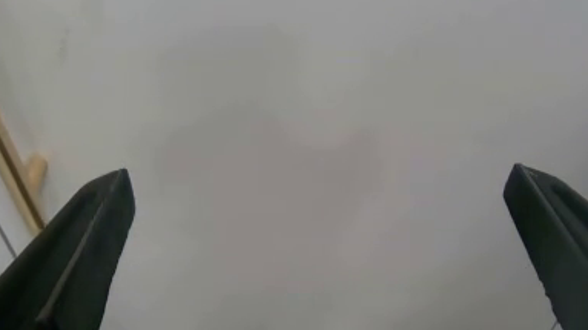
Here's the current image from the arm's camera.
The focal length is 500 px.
The pale grey cabinet fronts seen at <303, 79> are how far from the spot at <275, 177>, in centimeters? Roughly is fine. Reply in plain English. Straight-line distance, the spot at <275, 177> to the pale grey cabinet fronts seen at <303, 79>: 6 centimeters.
please estimate depth for the pale grey cabinet fronts seen at <303, 79>
Answer in centimeters. Roughly is fine. Answer in a sentence. Seen from the camera, the pale grey cabinet fronts seen at <303, 79> lie at a depth of 23 centimeters.
What distance separates the spot at <435, 8> from the spot at <461, 75>, in centimeters? Roughly is fine. Answer in a sentence. In the real scene, the spot at <435, 8> and the spot at <461, 75> are separated by 4 centimeters, point to point.
How far is the spot at <501, 132> from me, looking through this camera, in centimeters? Roughly is fine. Answer in a sentence. The spot at <501, 132> sits 26 centimeters from the camera.
What's the distance from my viewpoint to the spot at <275, 177>, in centimeters? Roughly is fine. Answer in a sentence. Looking through the camera, the spot at <275, 177> is about 27 centimeters away.
